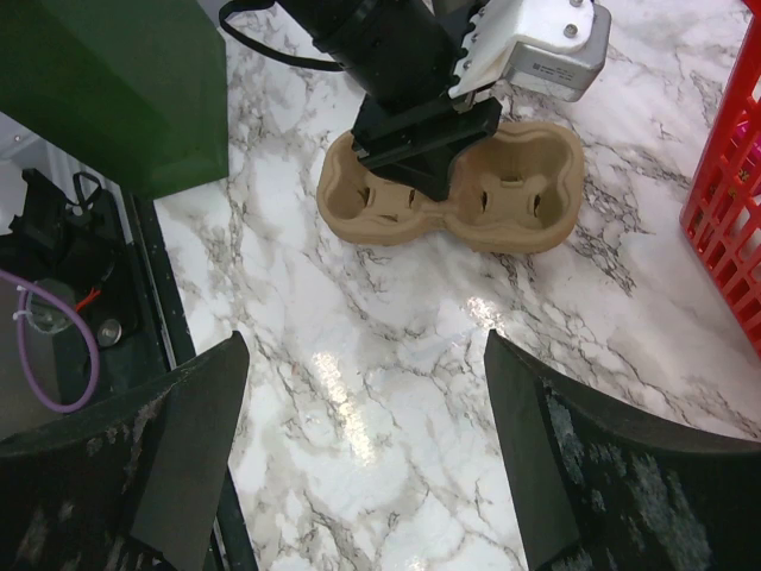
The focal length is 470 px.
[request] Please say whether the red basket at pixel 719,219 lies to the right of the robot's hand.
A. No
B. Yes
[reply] B.
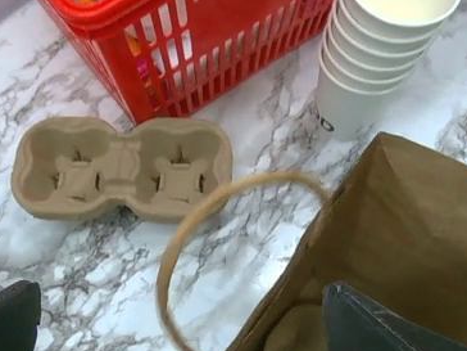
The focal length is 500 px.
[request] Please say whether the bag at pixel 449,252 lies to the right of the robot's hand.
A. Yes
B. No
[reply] A.
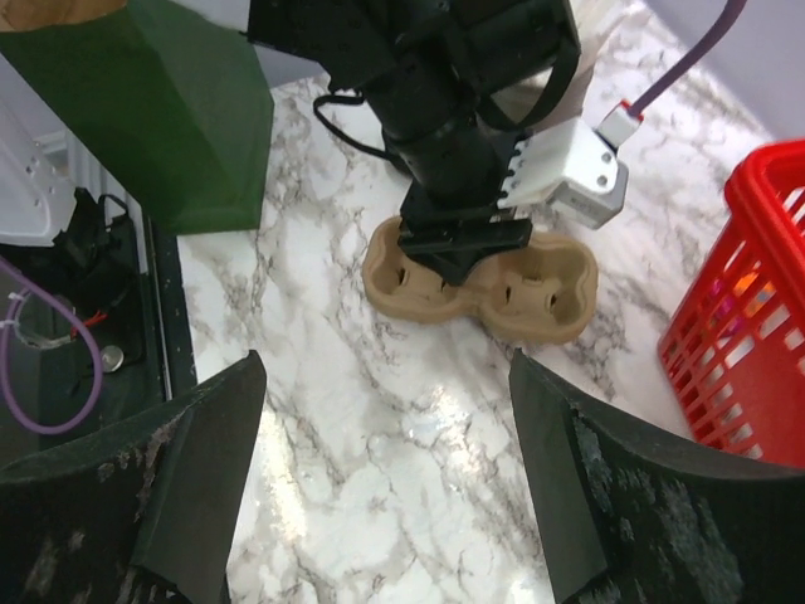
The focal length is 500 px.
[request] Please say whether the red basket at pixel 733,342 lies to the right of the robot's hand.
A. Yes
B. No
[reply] A.
